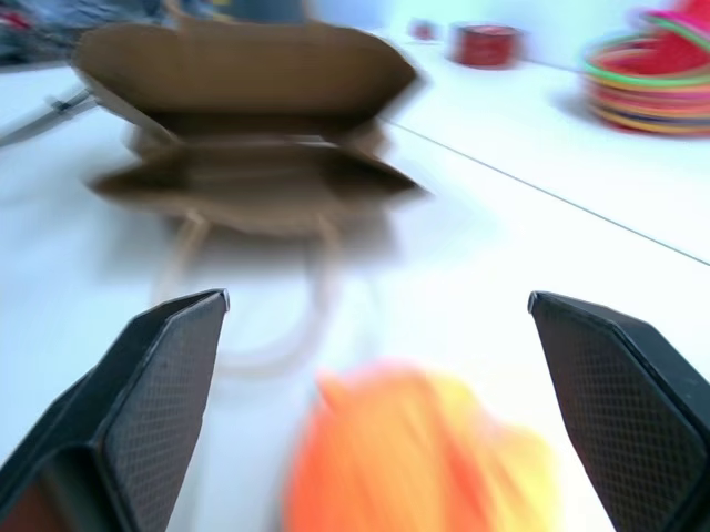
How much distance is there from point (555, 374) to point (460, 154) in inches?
14.36

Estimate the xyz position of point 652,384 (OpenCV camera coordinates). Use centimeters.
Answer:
(4.4, 1.7, 6.2)

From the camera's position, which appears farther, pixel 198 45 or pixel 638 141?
pixel 638 141

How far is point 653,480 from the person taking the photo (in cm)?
6.2

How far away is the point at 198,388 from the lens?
84 mm

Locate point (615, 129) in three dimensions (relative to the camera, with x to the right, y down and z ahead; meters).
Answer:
(0.293, -0.151, 0.481)

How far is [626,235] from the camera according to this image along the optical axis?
12.50 inches

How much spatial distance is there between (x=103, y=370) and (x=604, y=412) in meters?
0.080

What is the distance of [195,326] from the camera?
0.084m

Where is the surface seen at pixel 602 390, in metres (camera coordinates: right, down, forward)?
(0.043, 0.021, 0.074)

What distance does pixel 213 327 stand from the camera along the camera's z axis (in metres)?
0.096

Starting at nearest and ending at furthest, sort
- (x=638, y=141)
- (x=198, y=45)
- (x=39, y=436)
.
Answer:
1. (x=39, y=436)
2. (x=198, y=45)
3. (x=638, y=141)

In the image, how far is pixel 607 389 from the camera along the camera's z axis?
7.3 cm

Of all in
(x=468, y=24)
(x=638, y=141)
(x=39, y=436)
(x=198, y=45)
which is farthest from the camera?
(x=468, y=24)

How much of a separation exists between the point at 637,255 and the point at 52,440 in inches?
13.39

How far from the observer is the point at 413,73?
0.898 ft

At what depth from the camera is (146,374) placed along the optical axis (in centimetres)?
6.4

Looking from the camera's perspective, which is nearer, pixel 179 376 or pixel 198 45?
pixel 179 376

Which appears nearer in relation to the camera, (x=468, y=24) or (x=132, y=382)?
(x=132, y=382)

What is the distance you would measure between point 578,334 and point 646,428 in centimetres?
2.2

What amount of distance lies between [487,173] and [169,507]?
380 mm

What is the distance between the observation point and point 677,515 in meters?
0.060
